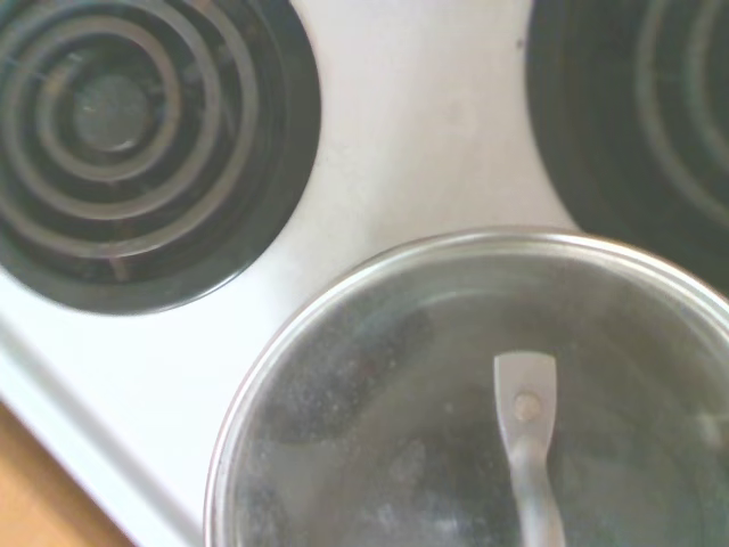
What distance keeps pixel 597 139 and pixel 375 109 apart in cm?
10.0

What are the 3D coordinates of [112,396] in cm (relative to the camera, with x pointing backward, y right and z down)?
(-33.2, -12.6, 5.7)

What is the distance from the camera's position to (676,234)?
29.9 cm

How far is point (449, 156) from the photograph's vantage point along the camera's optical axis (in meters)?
0.312

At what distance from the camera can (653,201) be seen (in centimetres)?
30.2

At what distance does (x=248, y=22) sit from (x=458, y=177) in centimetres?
11.8

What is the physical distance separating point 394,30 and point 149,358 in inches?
7.61

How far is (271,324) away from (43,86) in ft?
0.509

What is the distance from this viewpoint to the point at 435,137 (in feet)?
1.025

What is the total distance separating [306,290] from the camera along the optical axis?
1.034 feet

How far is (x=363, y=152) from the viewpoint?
0.315 meters

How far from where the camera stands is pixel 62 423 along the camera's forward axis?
0.333 meters

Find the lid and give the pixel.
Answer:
(400, 432)

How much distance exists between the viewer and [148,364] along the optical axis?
0.330 meters

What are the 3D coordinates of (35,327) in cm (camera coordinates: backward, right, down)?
(-33.5, -16.5, 2.4)
